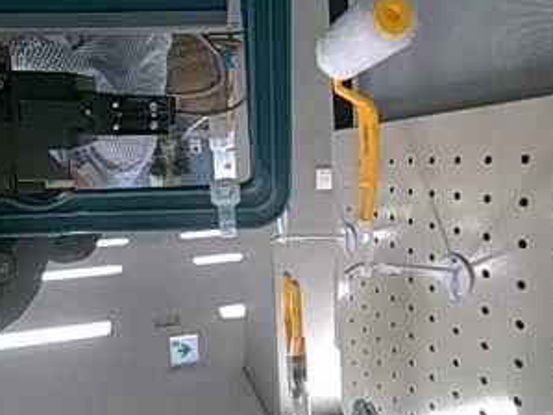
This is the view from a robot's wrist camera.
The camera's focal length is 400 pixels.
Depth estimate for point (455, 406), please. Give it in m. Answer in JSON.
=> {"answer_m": 0.363}
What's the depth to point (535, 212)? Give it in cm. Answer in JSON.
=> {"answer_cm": 28.1}
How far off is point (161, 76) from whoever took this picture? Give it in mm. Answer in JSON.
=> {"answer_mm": 1216}
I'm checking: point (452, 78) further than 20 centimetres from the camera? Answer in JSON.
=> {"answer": true}
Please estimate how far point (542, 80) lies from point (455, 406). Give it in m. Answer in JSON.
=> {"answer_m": 0.271}
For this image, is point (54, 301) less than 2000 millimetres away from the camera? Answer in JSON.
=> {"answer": false}
